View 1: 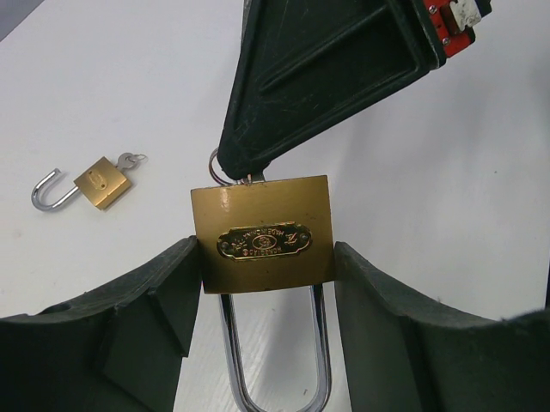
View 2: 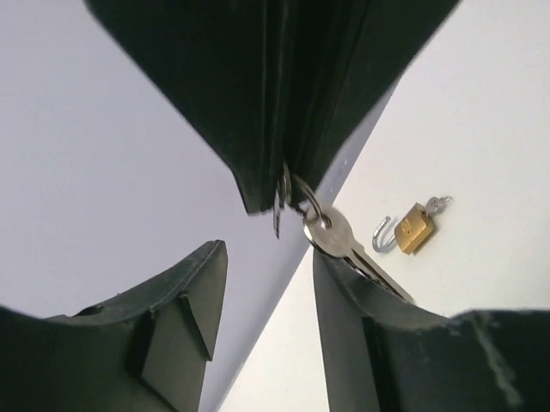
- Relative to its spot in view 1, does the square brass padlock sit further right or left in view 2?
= right
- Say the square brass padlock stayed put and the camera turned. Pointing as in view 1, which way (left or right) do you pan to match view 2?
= left
